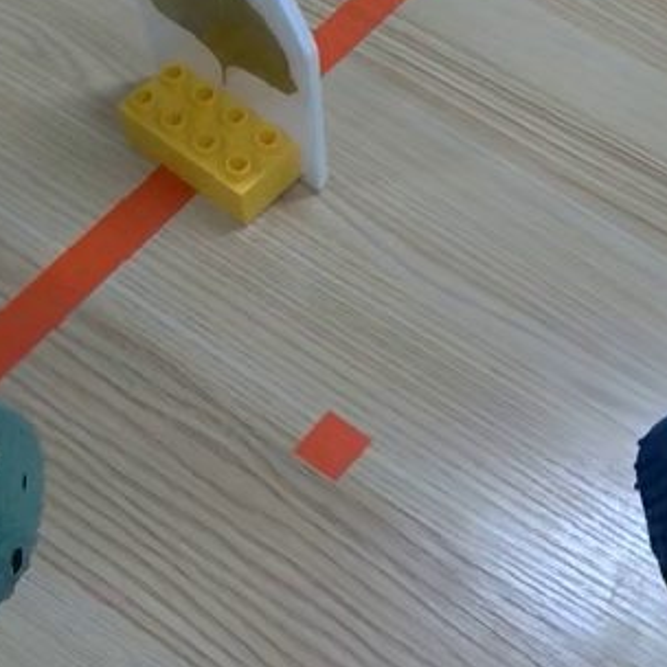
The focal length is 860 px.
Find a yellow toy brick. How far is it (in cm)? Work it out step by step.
Pixel: (183, 126)
Opposite edges: (137, 89), (282, 192)
Size in the image = sqrt((282 - 137)**2 + (192 - 89)**2) = 178 px
Actual size ~ 6.8 cm
Depth = focal length * actual size / size in the image = 860 * 6.8 / 178 = 32.9 cm
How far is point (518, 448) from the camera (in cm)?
30.9
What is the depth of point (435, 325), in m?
0.33
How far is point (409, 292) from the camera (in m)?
0.33
